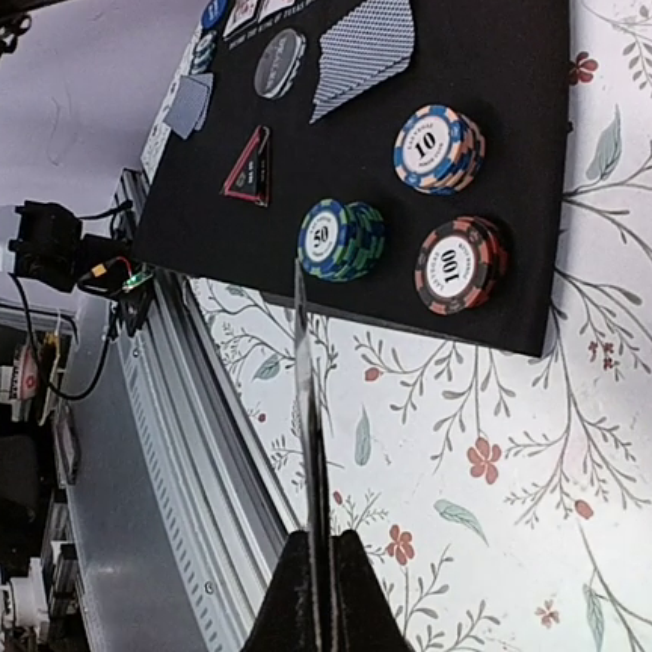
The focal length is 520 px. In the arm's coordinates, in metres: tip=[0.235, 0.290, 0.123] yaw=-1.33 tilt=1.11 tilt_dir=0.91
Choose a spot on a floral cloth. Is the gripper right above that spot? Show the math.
Floral cloth: pixel (589, 497)
Spot straight below the gripper: (572, 491)
Offset right in the picture: about 0.007 m
Offset up in the picture: about -0.003 m
Picture right, in the arm's axes = (cos(yaw), sin(yaw)) = (cos(-1.33), sin(-1.33)) = (0.238, -0.971)
Picture up, in the arm's axes = (-sin(yaw), cos(yaw)) = (0.971, 0.238)
Move = offset right * picture right + offset up * picture up = 0.007 * (0.238, -0.971) + (-0.003) * (0.971, 0.238) = (-0.001, -0.008) m
Goal = tip + move = (0.235, 0.290) + (-0.001, -0.008) = (0.234, 0.282) m
Length of the move = sqrt((-0.001)^2 + (-0.008)^2) = 0.008 m
Lined up (within 0.02 m)? 0.008 < 0.02, so yes
